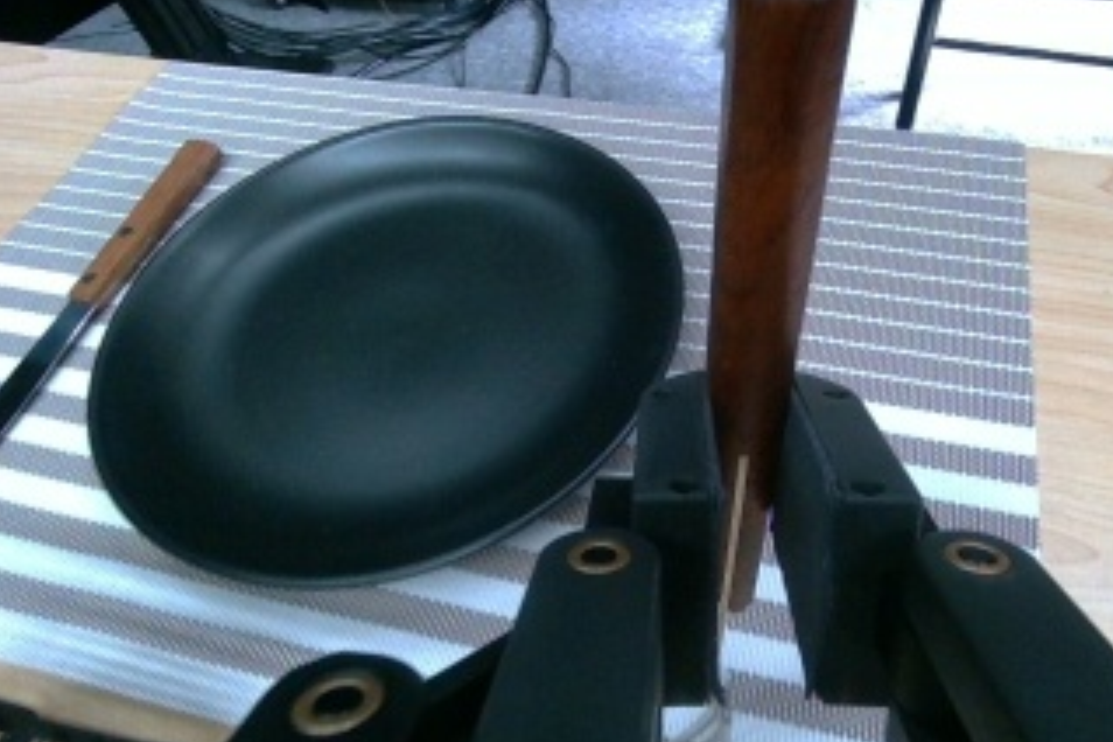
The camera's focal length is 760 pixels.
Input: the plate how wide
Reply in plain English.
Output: Edge to edge, the plate spans 210 millimeters.
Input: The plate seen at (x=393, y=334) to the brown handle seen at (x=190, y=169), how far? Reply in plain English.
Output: Straight-line distance, the plate seen at (x=393, y=334) to the brown handle seen at (x=190, y=169): 161 millimeters.
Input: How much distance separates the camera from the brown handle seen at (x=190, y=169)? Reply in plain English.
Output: Looking through the camera, the brown handle seen at (x=190, y=169) is about 358 millimeters away.
